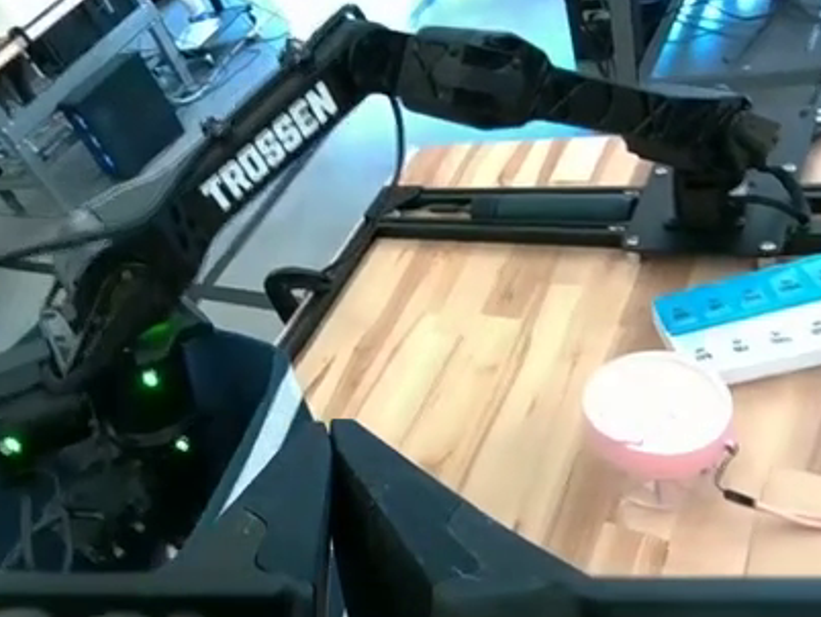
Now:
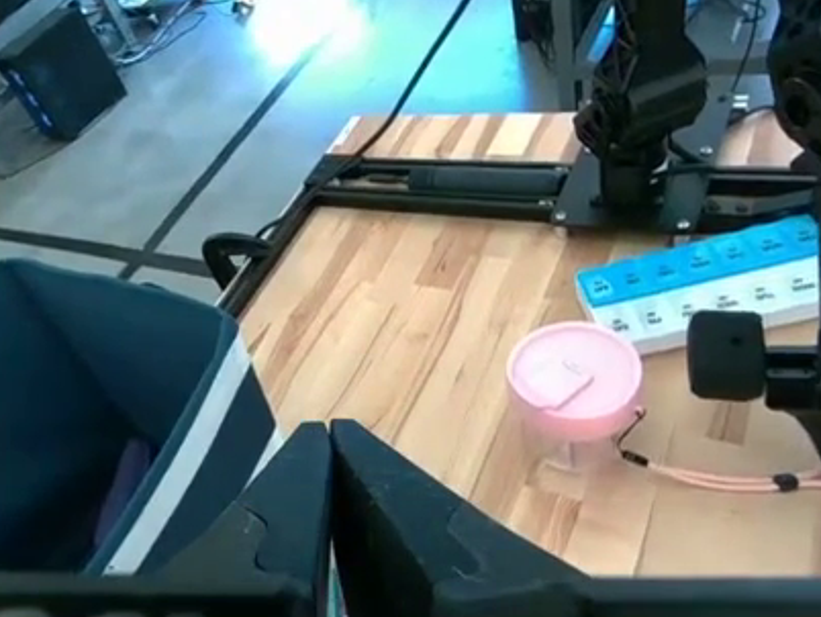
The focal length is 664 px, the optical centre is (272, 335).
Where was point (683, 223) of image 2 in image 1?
[767, 245]
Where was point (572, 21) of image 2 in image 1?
[634, 39]
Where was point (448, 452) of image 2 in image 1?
[522, 488]
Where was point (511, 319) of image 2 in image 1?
[584, 349]
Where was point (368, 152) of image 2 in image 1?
[428, 182]
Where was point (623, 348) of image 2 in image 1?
[708, 378]
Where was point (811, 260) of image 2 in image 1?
out of view
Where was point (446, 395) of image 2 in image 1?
[518, 428]
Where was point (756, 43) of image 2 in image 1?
out of view
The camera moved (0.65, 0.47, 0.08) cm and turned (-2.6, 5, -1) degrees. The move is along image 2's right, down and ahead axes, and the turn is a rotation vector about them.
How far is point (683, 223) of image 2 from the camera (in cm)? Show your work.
Match in image 1: (767, 245)
Lens distortion: small
With the camera's turn undone = (767, 245) rotated by (2.6, -5, 1) degrees = (687, 228)
Disparity in y = 228 - 223 = 5 px, too small to triangulate
Depth ~ 59.7 cm
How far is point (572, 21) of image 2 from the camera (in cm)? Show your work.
Match in image 1: (634, 39)
Lens distortion: small
With the camera's turn undone = (634, 39) rotated by (2.6, -5, 1) degrees = (574, 22)
Disparity in x = 574 - 572 = 2 px, too small to triangulate
Depth ~ 191.2 cm
